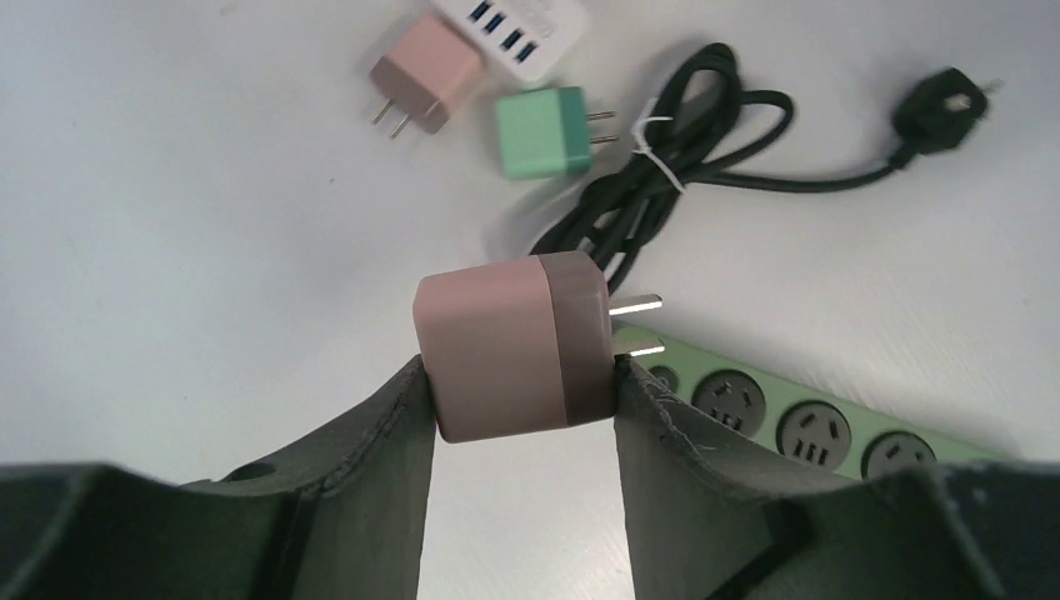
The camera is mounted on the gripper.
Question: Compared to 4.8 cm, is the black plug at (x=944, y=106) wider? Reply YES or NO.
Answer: NO

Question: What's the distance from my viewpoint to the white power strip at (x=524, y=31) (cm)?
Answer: 26.8

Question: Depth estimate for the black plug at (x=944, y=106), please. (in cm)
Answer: 27.1

